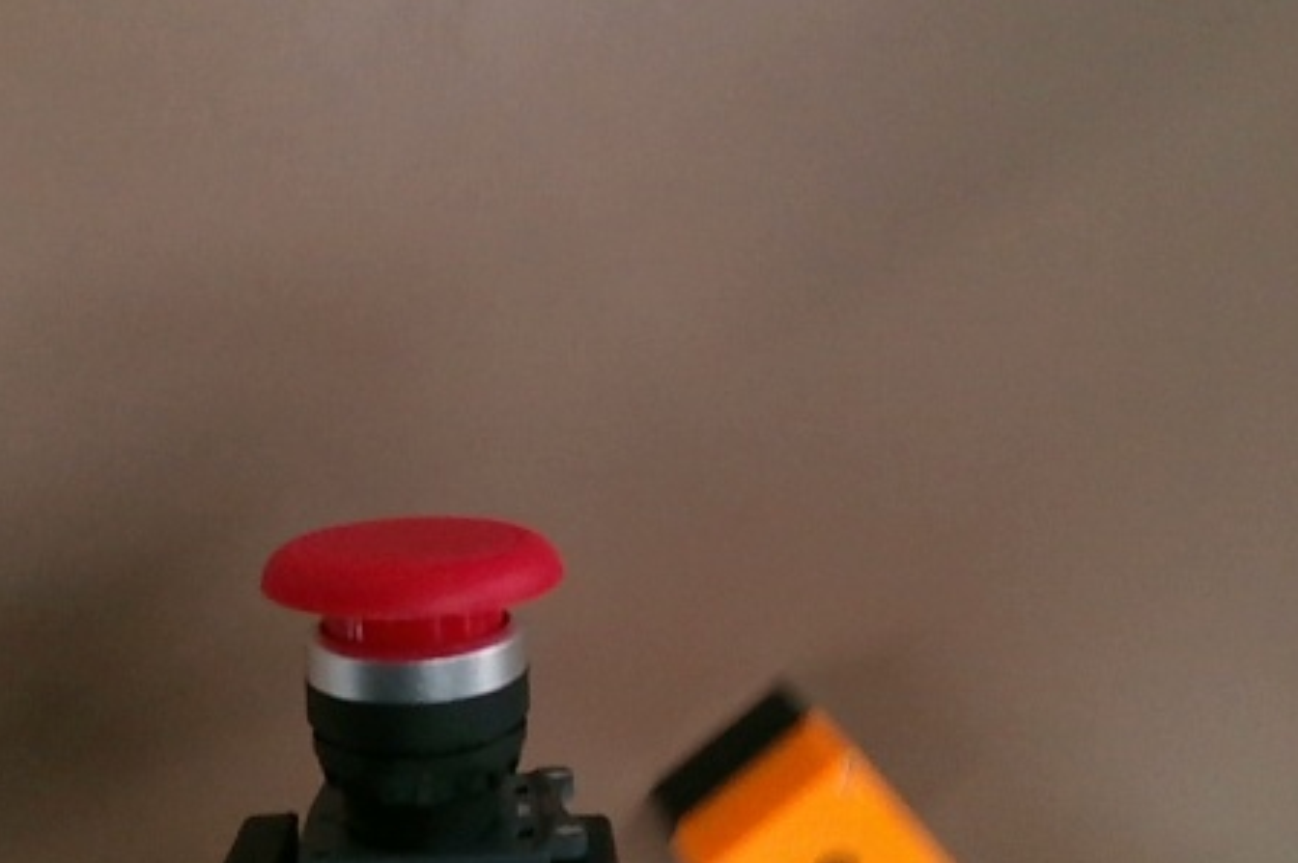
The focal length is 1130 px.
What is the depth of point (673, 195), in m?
0.393
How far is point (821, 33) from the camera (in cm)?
38.5
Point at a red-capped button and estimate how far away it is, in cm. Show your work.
Location: (398, 589)
Opposite edges: (265, 587), (549, 587)
Span in pixels = 549 − 265 = 284 px
True span ≈ 3.6 cm
Depth = focal length × true span / span in pixels = 1130 × 3.6 / 284 = 14.3 cm
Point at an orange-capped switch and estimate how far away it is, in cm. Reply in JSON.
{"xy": [804, 858], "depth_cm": 40.4}
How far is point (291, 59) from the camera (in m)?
0.362
